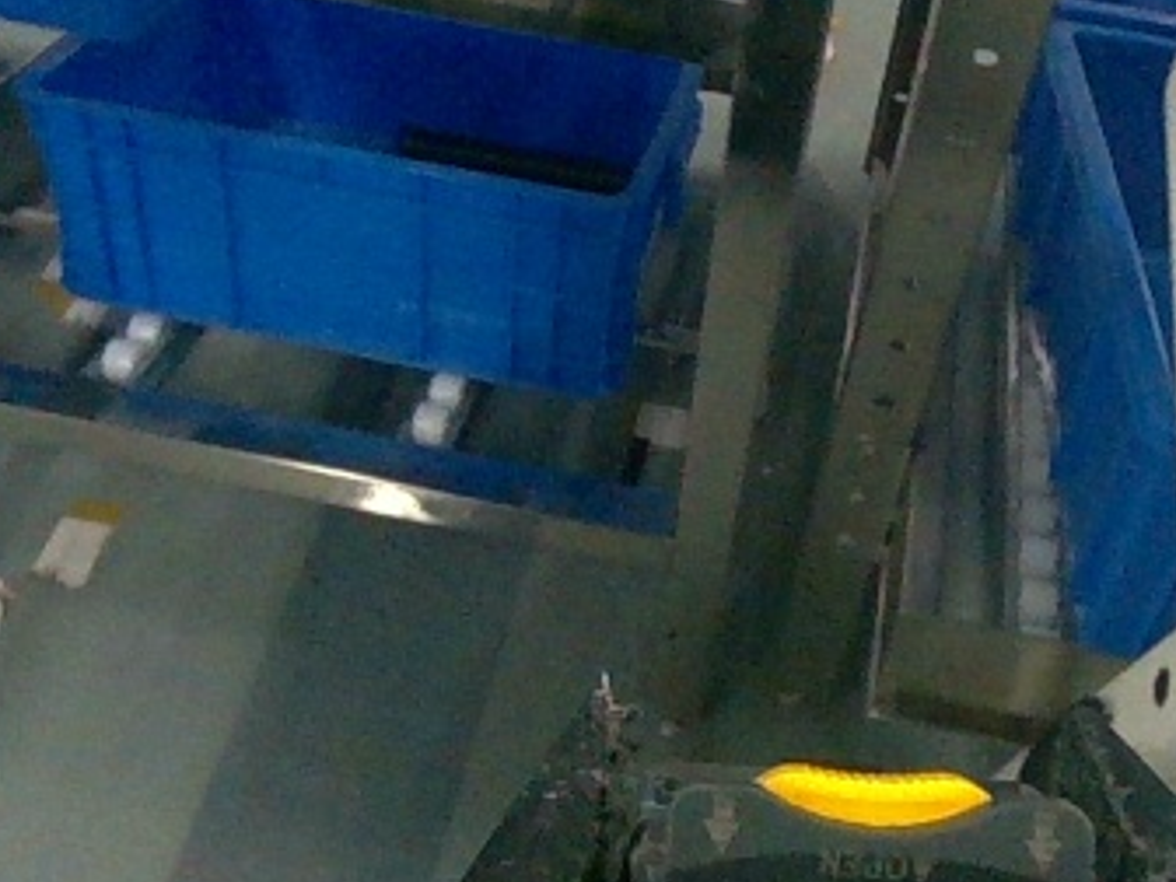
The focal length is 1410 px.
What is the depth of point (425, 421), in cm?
95.9
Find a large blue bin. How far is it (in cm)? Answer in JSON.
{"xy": [418, 190], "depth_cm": 89.8}
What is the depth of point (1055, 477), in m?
0.873
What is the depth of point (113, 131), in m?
0.910
